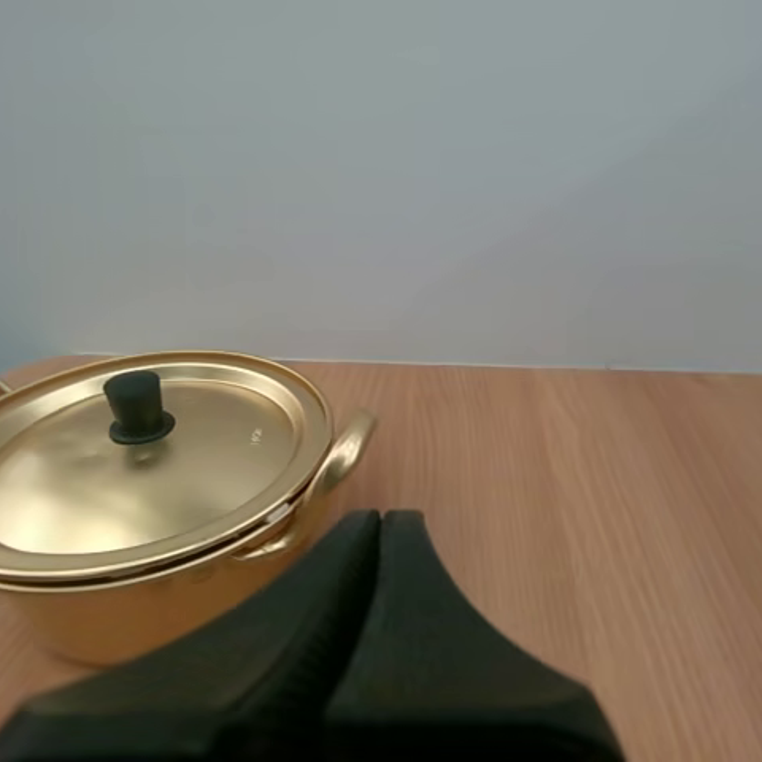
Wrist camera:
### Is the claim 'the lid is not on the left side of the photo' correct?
no

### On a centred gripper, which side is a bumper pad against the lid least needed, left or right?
right

